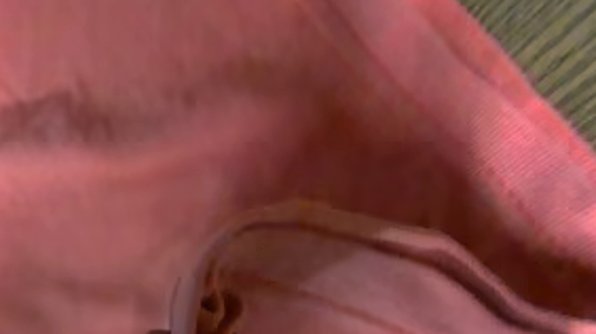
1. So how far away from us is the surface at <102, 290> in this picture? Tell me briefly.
Somewhere near 240 mm.
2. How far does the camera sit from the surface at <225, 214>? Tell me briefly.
198 mm or so.
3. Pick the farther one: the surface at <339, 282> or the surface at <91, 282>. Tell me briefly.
The surface at <91, 282>, by depth.
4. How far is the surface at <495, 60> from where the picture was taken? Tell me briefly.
Its depth is about 140 mm.
